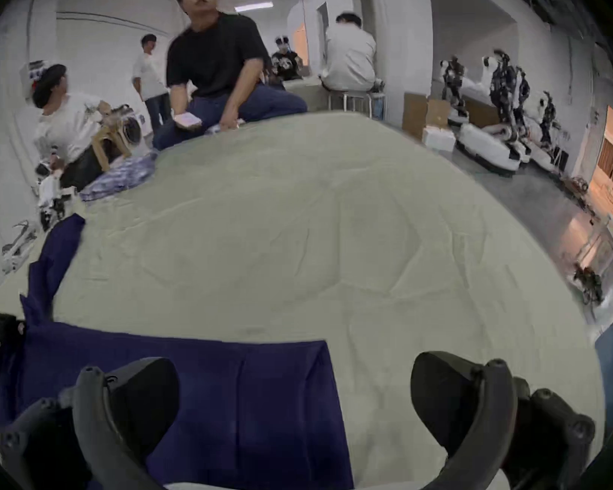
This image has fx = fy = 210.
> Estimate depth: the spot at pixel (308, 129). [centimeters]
51.1 cm
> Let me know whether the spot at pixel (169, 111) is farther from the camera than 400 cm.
no
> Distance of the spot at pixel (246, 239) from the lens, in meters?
0.228 m
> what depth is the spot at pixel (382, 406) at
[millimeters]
109 mm
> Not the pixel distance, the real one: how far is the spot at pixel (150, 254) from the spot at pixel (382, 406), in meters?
0.292 m
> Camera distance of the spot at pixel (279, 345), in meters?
0.146 m
